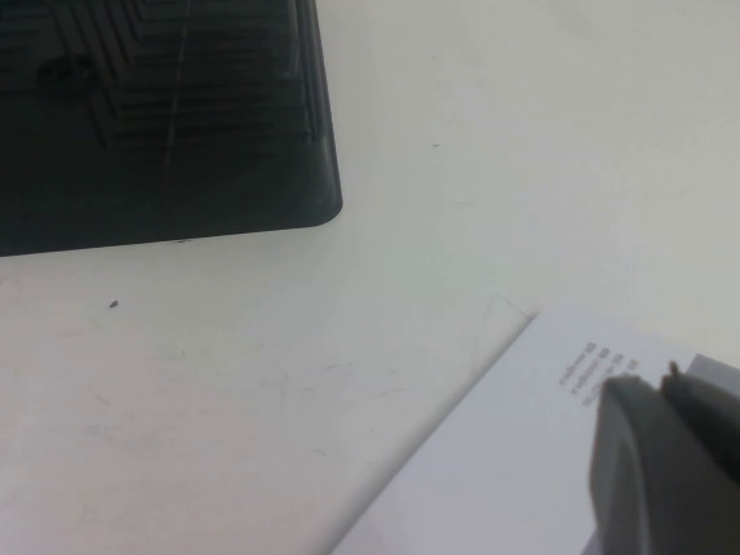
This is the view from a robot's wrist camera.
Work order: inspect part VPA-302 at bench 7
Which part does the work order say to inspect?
VPA-302
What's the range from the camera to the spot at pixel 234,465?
10.4 inches
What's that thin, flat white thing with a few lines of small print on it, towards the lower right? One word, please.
Paper
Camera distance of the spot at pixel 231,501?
10.0 inches
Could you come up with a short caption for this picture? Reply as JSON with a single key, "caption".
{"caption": "A black ribbed plastic object and a printed white sheet on a pale, scuffed surface"}
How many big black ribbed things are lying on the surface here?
Just one
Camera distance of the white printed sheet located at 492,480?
10.0 inches
